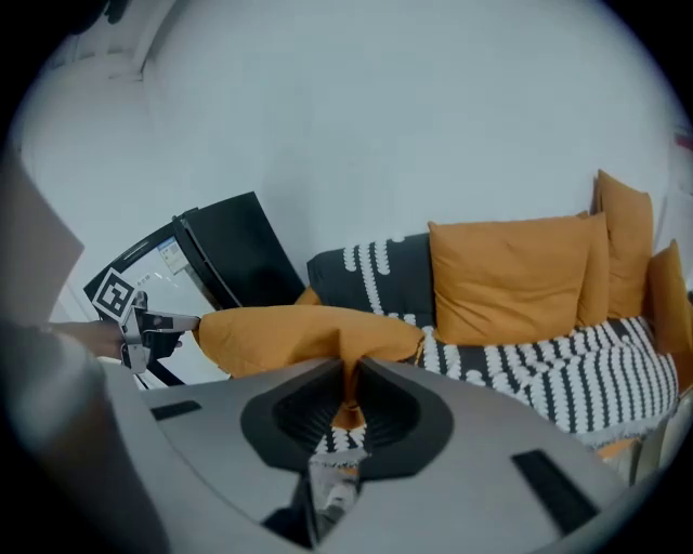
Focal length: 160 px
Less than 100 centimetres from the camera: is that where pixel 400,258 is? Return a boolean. True
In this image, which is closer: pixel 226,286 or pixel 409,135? Looking at pixel 226,286 and pixel 409,135, what sits nearer the lens is pixel 409,135.
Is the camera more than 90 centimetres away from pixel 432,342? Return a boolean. False
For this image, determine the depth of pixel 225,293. The depth of pixel 225,293 is 54.7 centimetres.
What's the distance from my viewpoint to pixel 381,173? From the look of it, pixel 381,173 is 48.2 centimetres from the camera.
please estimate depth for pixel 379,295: In this image, the depth of pixel 379,295 is roughly 64.0 centimetres.
